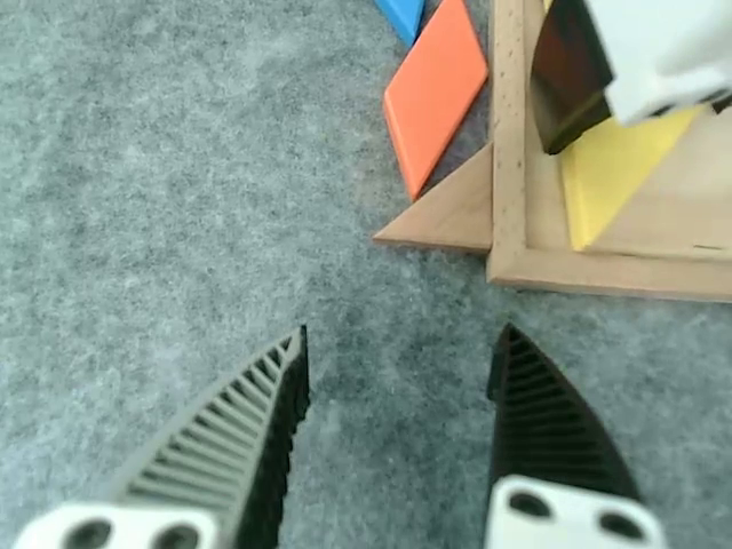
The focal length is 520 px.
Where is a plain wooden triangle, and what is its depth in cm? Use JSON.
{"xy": [447, 215], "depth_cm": 13.9}
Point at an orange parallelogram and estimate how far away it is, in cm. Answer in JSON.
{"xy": [436, 92], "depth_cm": 14.8}
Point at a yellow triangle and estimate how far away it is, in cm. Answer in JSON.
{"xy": [618, 167], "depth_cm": 12.3}
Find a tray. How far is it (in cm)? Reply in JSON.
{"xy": [508, 172], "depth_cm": 14.2}
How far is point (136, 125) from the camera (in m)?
0.15
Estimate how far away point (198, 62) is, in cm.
15.8
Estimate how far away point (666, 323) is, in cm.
13.9
